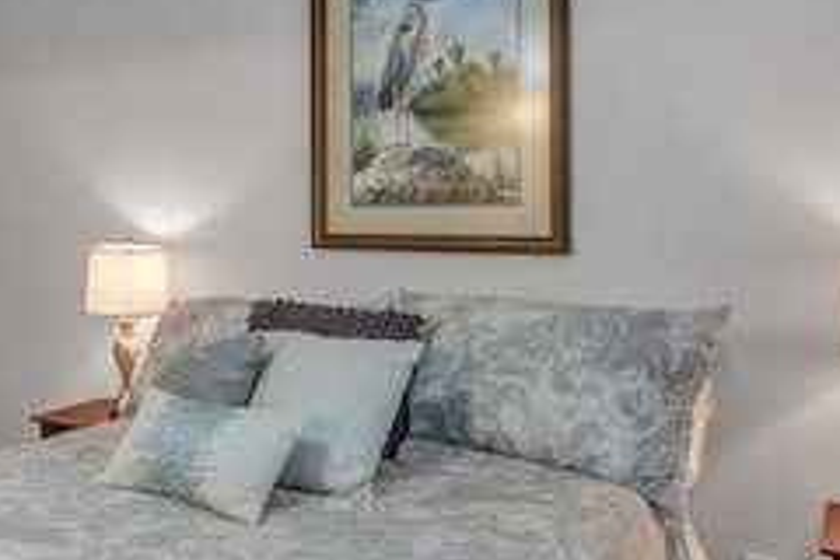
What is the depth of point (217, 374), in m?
2.355
